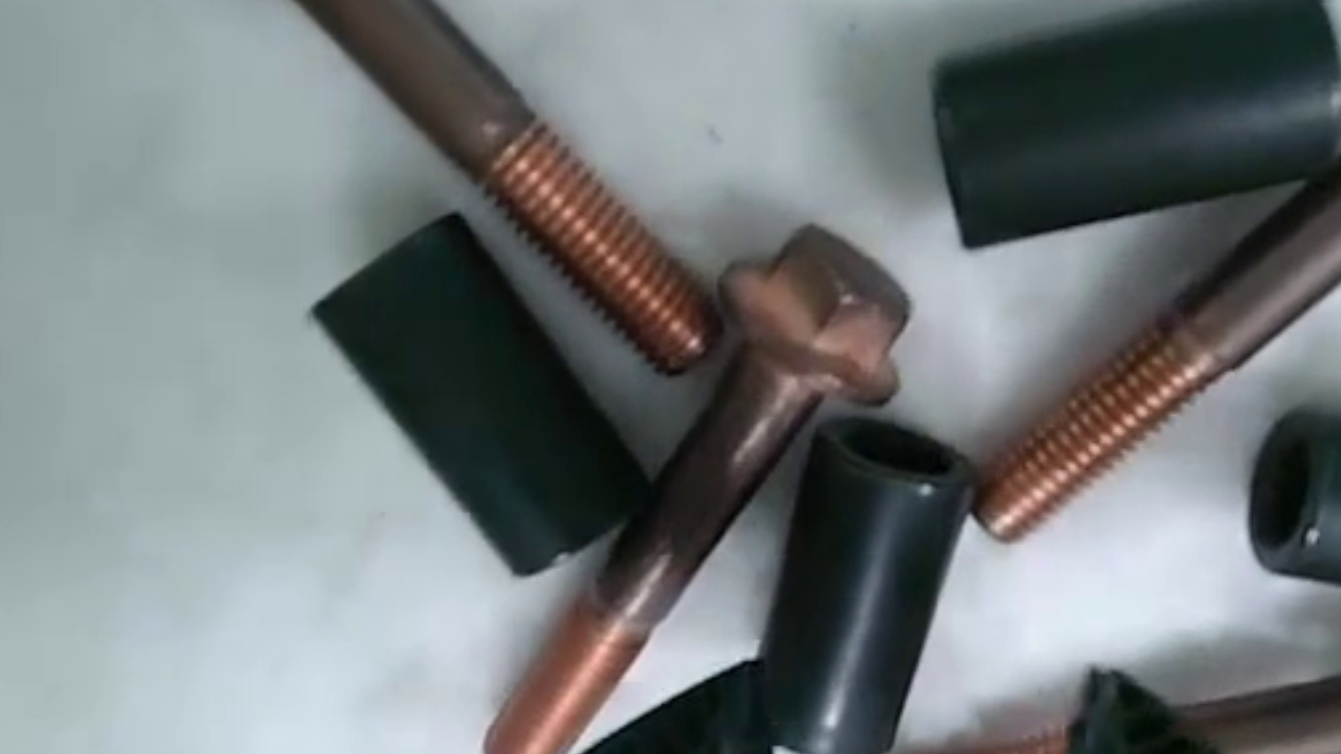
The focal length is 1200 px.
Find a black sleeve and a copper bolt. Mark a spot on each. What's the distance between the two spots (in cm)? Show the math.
Black sleeve: at (861, 588), depth ≈ 12.7 cm
Copper bolt: at (1236, 731), depth ≈ 13.6 cm
Gap across the image ≈ 4.6 cm
Depth gap = 13.6 - 12.7 = 0.9 cm
Total distance = √(gap across the image² + depth gap²) = √(4.6² + 0.9²) = 4.7 cm
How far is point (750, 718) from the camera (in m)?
0.13
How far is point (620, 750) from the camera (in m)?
0.12
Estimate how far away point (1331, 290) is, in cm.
11.9
